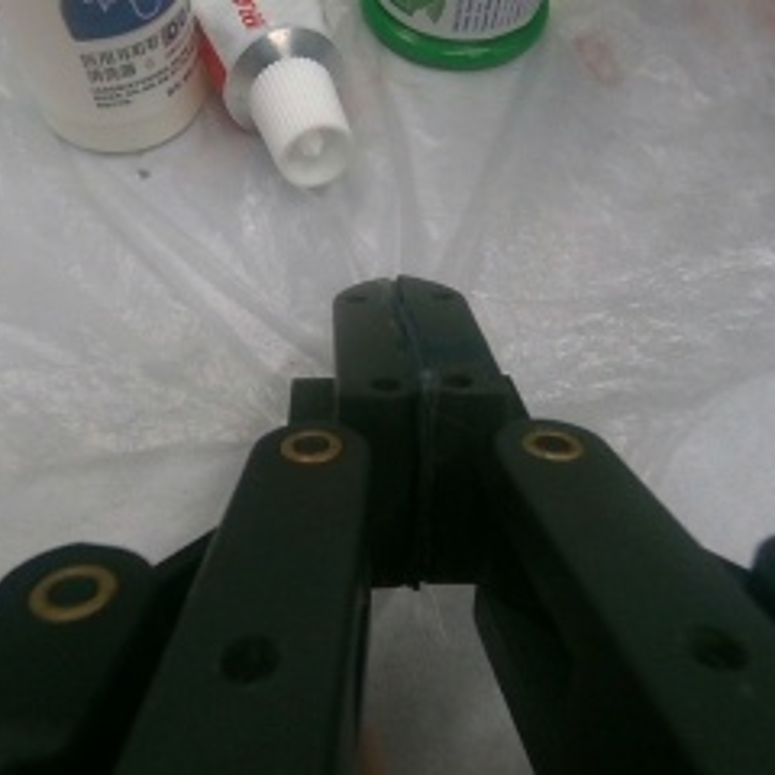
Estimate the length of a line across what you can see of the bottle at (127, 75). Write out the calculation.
Physical size ≈ 2.8 cm
Edge pixels: (24, 75), (198, 75)
Apparent size = 198 − 24 = 174 px
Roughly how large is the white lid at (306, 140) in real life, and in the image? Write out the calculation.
Physical size ≈ 2.0 cm
Edge pixels: (281, 63), (320, 183)
Apparent size = √((320 − 281)² + (183 − 63)²) = 126 px
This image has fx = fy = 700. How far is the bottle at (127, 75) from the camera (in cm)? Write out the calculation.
Distance = focal length × physical size / apparent size = 700 × 2.8 / 174 = 11.3 cm
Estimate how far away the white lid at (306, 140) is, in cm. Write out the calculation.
Distance = focal length × physical size / apparent size = 700 × 2.0 / 126 = 11.1 cm
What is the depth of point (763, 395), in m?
0.110
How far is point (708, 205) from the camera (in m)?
0.126
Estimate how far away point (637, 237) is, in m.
0.122
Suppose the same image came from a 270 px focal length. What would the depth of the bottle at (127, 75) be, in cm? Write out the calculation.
Distance = focal length × physical size / apparent size = 270 × 2.8 / 174 = 4.3 cm
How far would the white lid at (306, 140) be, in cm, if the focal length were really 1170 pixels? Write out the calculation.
Distance = focal length × physical size / apparent size = 1170 × 2.0 / 126 = 18.6 cm
